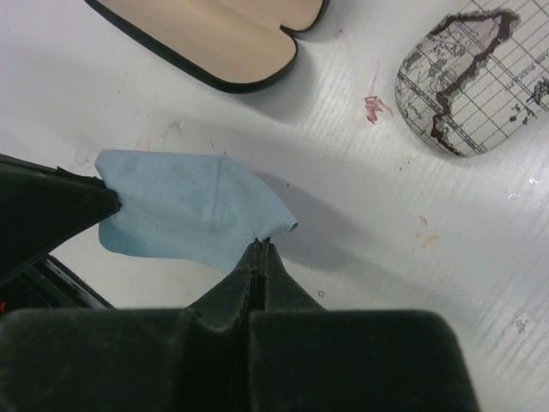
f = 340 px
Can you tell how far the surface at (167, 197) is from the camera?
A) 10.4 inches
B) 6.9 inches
B
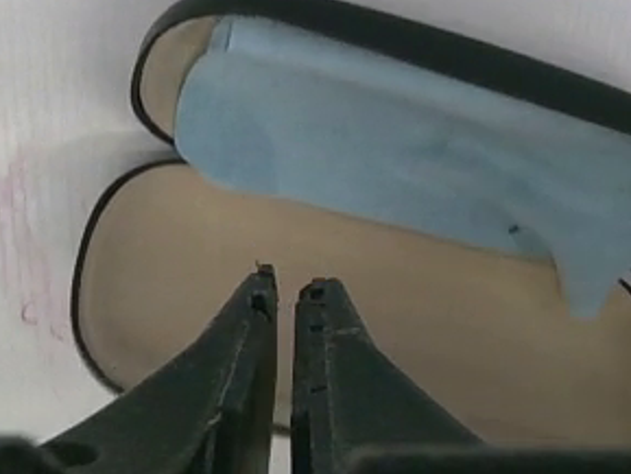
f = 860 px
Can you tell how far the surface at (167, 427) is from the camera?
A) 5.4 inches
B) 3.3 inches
B
